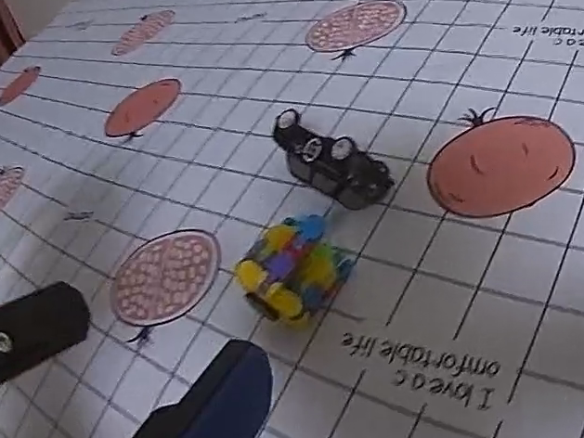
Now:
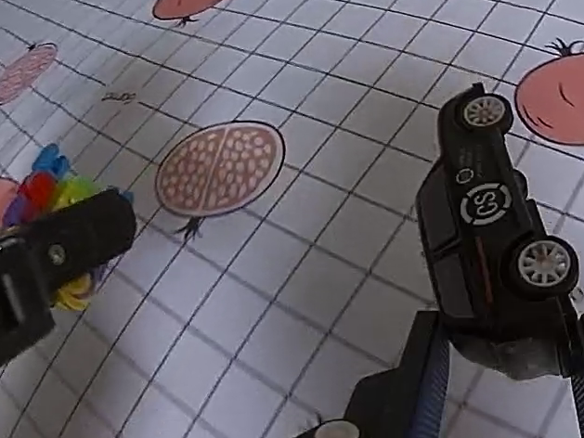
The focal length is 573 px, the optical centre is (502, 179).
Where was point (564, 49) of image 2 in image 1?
[476, 119]
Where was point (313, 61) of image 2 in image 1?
[243, 165]
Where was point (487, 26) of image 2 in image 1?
[402, 107]
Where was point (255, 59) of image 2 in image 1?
[193, 168]
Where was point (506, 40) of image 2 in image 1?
[419, 118]
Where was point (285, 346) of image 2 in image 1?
out of view
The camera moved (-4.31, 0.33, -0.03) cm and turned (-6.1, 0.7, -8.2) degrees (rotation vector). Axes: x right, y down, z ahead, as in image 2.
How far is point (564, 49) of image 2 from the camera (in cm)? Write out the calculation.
Match in image 1: (476, 119)
Lens distortion: small
Corrected for the turn = (476, 119) rotated by (6.1, -0.7, 8.2) degrees = (482, 53)
Parallax in x = 482 - 564 = -82 px
Pixels from centre = 482 - 502 = -20 px
Depth = (focal length × move right - pixels from centre × move ahead) / parallax = (573 × (-4.31) - (-20) × (-0.03)) / (-82) = (-2469.63 - 0.6) / (-82) = -2470.23 / (-82) = 30.1 cm
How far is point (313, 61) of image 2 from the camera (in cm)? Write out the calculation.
Match in image 1: (243, 165)
Lens distortion: too large to triangulate
Depth by eye ≈ 29.9 cm
